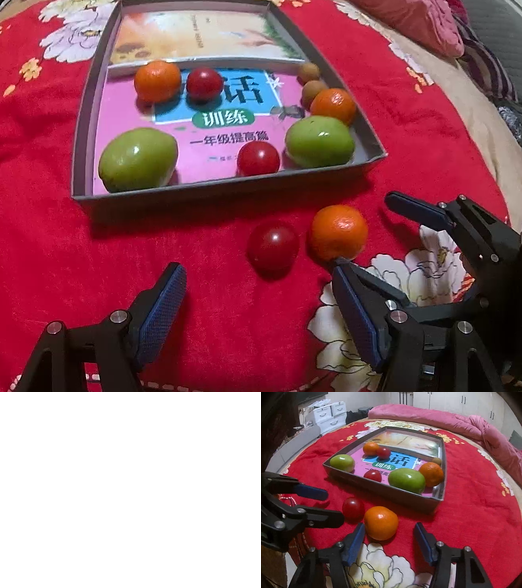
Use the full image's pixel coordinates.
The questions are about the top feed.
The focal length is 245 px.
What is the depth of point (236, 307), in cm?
13.8
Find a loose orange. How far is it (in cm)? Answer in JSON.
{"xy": [338, 233], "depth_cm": 15.0}
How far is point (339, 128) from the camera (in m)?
0.167
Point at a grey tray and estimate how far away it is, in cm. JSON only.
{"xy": [83, 121], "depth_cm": 12.9}
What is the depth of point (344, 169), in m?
0.163
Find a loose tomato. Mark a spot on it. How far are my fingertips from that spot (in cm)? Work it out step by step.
Where the fingertips would meet: pixel (261, 265), depth ~ 13.1 cm
Loose tomato: pixel (272, 247), depth ~ 14.3 cm
Forward = object depth - fingertip depth = 14.3 - 13.1 = 1.2 cm
Right of the fingertips ~ 0.7 cm
Down from the fingertips ~ -0.8 cm
Distance = sqrt(forward**2 + right**2 + down**2) = sqrt(1.2**2 + 0.7**2 + (-0.8)**2) = 1.6 cm
